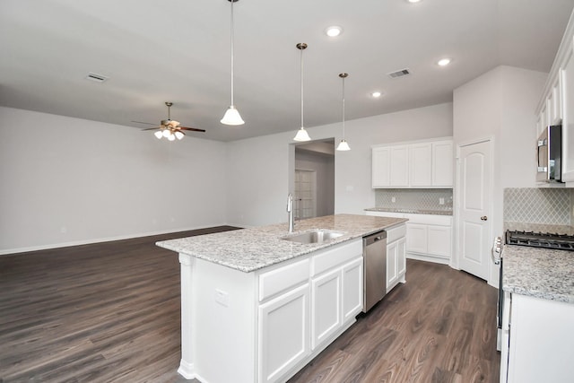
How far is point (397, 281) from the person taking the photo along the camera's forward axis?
11.5ft

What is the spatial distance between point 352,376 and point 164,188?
276 inches

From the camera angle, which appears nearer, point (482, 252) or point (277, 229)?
point (277, 229)

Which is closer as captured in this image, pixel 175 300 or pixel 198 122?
pixel 175 300

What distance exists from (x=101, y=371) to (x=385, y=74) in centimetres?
437

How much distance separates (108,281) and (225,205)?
18.0ft

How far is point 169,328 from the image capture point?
256 centimetres

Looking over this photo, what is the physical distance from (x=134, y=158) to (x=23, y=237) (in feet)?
8.92

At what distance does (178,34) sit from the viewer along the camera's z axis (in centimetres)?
276

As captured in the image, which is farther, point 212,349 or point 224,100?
point 224,100

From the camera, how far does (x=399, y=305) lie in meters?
3.05

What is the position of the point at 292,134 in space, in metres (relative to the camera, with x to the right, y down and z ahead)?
(0.16, -1.57, 7.43)

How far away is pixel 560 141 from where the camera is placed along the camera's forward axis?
1.65 m

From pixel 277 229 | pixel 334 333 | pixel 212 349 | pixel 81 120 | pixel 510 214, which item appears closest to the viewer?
pixel 212 349

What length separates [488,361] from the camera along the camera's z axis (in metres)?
2.08

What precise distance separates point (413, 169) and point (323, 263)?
373 centimetres

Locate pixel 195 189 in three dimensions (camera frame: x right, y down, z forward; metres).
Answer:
(-2.82, -0.05, 8.33)

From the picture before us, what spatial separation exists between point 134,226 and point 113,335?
205 inches

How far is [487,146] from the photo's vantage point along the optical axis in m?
3.71

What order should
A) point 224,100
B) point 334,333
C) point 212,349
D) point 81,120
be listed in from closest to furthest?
point 212,349
point 334,333
point 224,100
point 81,120

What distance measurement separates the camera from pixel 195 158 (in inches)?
326

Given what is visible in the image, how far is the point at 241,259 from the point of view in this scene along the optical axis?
5.33ft

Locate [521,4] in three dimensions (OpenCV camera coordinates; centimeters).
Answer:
(198, -158, 230)
